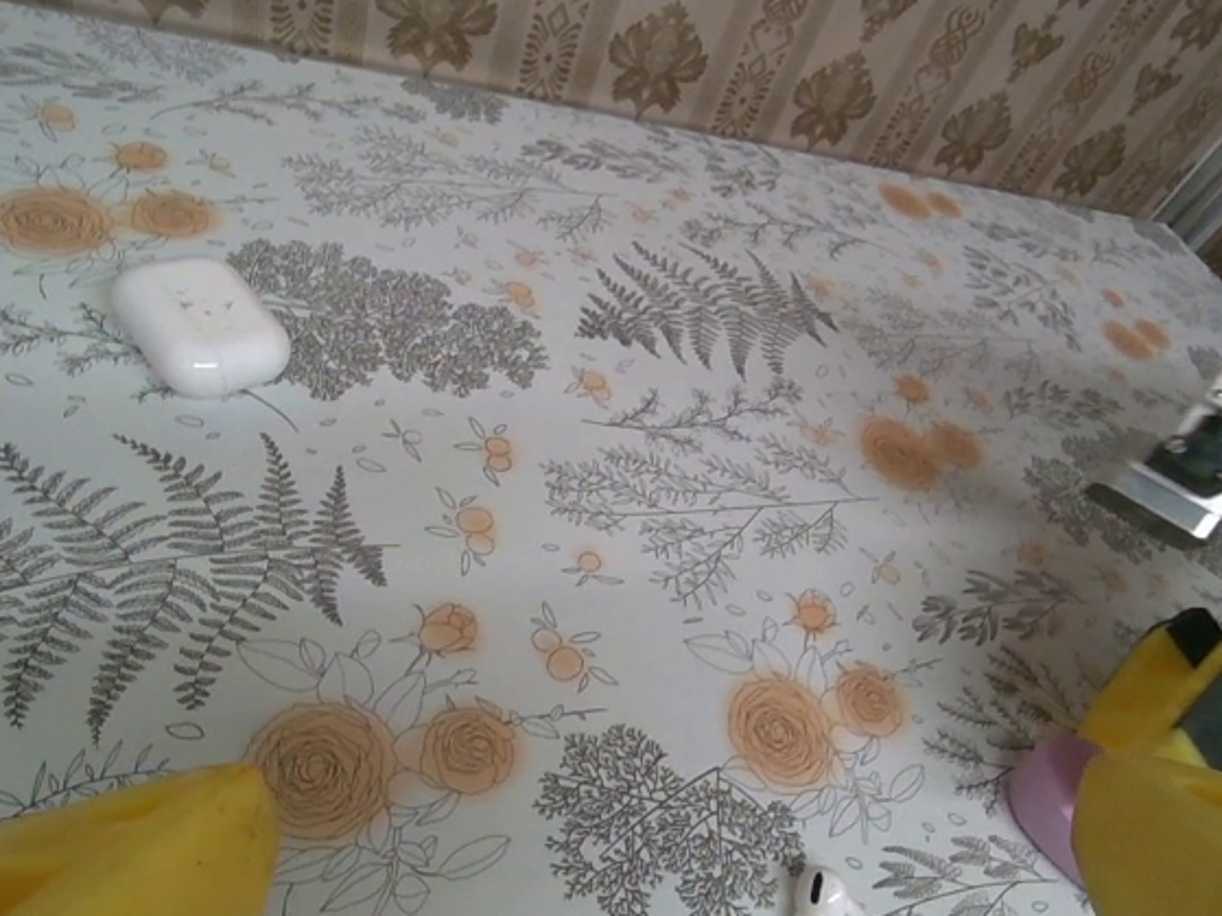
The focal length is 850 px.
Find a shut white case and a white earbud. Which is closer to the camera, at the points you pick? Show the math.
Shut white case: pixel (202, 324), depth ≈ 28.6 cm
White earbud: pixel (825, 908), depth ≈ 24.4 cm
Depths: 24.4 < 28.6
Closer to the camera: white earbud
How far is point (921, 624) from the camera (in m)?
0.35
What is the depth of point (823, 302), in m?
0.48
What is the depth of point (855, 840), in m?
0.28
